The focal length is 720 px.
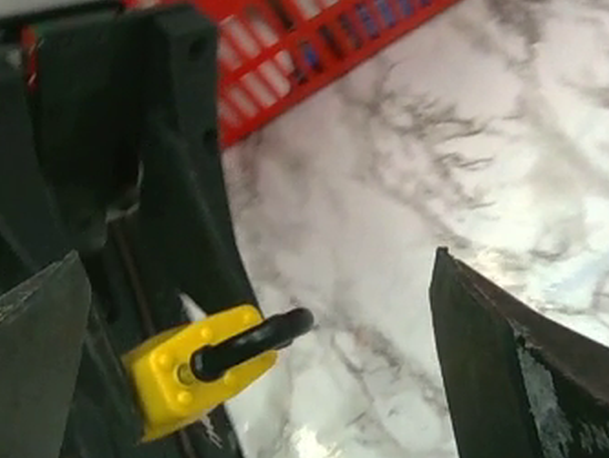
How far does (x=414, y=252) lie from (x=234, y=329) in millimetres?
224

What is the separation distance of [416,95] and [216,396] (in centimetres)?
32.5

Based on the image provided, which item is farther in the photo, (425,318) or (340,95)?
(340,95)

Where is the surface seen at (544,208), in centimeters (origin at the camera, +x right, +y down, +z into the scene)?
(13.7, -1.2, 41.4)

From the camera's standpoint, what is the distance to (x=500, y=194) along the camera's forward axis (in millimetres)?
429

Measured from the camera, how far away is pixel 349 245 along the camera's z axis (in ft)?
1.501

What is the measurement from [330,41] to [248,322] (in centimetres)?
31.1

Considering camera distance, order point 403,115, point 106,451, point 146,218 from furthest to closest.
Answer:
point 403,115
point 106,451
point 146,218

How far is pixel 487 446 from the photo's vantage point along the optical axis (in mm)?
111

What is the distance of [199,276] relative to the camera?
25.5 centimetres

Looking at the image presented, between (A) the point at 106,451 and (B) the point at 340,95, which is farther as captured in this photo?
(B) the point at 340,95

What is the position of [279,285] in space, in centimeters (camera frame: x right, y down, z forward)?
(-1.6, 3.6, 46.5)

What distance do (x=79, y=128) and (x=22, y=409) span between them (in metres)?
0.141

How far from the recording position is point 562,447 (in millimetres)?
81

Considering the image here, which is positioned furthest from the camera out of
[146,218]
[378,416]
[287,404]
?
[287,404]

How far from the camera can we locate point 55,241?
0.693 feet

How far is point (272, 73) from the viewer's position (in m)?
0.498

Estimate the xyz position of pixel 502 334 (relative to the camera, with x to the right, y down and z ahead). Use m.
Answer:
(0.028, 0.015, 0.102)

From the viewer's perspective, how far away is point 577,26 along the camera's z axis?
467 mm

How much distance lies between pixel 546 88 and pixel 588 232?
10.8 centimetres

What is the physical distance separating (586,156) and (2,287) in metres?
0.328

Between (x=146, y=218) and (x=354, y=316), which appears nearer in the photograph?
(x=146, y=218)

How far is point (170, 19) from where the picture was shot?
0.748ft
